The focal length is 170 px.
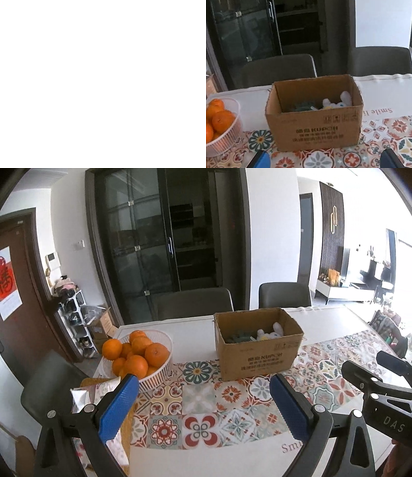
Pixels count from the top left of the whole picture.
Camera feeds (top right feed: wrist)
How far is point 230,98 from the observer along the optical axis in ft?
1.997

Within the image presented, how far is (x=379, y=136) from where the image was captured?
0.453 meters

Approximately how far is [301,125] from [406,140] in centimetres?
32.2

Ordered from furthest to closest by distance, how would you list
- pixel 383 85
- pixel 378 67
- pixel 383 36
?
pixel 383 36, pixel 378 67, pixel 383 85

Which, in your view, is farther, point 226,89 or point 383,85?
point 226,89

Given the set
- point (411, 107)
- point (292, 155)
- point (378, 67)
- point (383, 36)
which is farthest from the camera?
point (383, 36)

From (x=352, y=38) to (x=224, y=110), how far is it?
128.2 cm

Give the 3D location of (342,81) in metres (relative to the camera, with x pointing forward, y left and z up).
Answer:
(0.491, -0.101, 0.007)

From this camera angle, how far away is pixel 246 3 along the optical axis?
1416 millimetres

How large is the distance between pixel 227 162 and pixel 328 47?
1585 millimetres

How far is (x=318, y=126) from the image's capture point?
1.281ft

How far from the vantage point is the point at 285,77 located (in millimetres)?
794

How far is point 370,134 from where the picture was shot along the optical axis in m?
0.464

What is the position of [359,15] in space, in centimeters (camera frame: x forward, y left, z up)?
(137.2, -44.1, 63.2)

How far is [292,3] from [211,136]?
3.082 m

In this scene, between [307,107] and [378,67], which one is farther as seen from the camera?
[378,67]

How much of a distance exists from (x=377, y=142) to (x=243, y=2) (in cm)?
162.8

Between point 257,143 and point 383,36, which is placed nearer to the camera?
point 257,143

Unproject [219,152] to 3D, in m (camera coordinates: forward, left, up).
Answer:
(0.453, 0.301, -0.210)

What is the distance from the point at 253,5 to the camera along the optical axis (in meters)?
1.428

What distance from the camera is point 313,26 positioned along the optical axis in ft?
10.484

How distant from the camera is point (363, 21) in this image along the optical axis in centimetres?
140.1

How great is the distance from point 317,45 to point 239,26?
1969 mm
